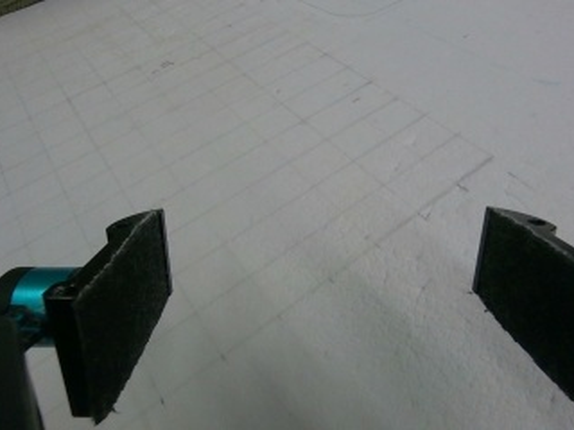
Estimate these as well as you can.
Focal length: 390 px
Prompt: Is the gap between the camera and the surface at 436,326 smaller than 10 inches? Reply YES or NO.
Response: YES

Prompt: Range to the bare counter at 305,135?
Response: 7.7 inches

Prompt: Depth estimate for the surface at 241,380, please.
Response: 5.0 inches

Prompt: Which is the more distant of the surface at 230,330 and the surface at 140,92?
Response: The surface at 140,92

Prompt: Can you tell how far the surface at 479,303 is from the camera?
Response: 5.3 inches

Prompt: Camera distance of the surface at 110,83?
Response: 9.6 inches

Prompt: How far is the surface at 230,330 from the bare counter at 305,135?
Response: 4.1 inches

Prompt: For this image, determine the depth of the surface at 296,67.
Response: 9.1 inches

